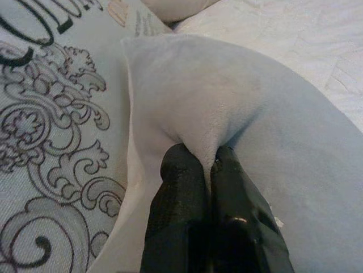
### depth check: the spot at (29, 105) beyond the grey pillow @ (238, 102)? Reply YES or NO.
YES

### camera to the spot at (29, 211) distance pls
In centimeters, please. Just the number.
12.8

### Is the spot at (201, 61) more than 8 cm from where the picture was taken? Reply YES or NO.
YES

